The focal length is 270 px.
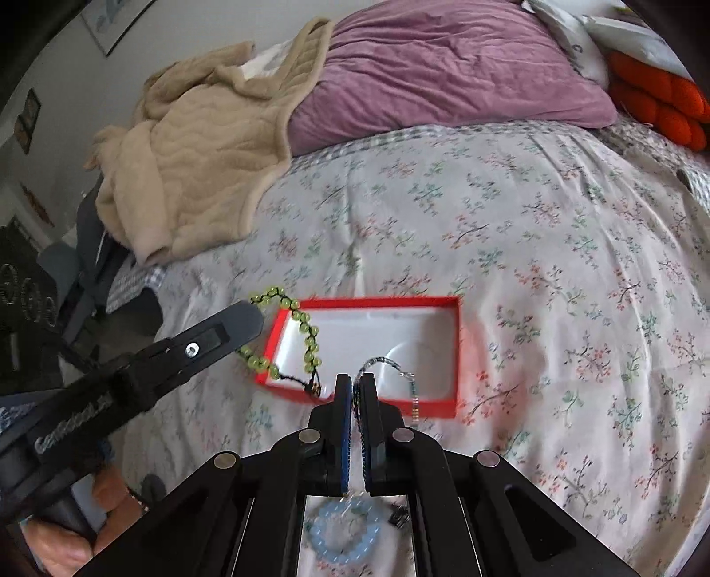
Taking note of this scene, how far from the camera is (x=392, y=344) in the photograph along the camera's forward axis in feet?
0.786

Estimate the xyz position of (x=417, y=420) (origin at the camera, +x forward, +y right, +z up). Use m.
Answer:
(0.225, 0.054, -0.096)

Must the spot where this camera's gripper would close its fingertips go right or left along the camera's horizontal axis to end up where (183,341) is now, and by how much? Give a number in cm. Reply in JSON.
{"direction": "left", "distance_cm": 7.0}

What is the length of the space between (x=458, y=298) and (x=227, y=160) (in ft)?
1.862

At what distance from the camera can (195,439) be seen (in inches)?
11.43

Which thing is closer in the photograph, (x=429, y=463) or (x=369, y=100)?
(x=429, y=463)

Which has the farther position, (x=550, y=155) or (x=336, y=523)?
(x=550, y=155)

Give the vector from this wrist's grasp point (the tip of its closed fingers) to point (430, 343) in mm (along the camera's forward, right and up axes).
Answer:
(96, 62, 10)

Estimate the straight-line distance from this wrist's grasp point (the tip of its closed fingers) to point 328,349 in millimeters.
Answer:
129

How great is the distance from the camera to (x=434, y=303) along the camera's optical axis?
23.1 centimetres

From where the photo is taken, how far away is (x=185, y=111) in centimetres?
53.1

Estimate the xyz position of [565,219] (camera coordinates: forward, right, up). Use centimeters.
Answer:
(26.1, 26.9, 11.9)

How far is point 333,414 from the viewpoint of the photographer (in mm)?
89

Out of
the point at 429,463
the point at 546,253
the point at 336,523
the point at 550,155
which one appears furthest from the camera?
the point at 550,155

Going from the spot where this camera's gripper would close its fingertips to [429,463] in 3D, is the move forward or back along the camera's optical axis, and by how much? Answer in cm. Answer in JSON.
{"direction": "back", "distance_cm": 6.6}

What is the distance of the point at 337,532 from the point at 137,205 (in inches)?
30.15

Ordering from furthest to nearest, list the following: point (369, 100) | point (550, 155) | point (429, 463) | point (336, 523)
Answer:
point (369, 100)
point (550, 155)
point (336, 523)
point (429, 463)

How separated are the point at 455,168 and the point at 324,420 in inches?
14.78

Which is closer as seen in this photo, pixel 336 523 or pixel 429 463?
pixel 429 463

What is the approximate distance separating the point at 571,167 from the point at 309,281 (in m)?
0.425

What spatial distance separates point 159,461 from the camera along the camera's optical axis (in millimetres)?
304

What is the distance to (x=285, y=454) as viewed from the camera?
6.7cm

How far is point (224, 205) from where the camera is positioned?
1.626 ft

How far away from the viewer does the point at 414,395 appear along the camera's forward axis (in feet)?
0.677

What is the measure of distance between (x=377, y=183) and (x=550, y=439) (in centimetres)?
37.7

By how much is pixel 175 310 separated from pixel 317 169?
439 millimetres

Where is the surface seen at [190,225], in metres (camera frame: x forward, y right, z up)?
(0.545, -0.397, 0.207)
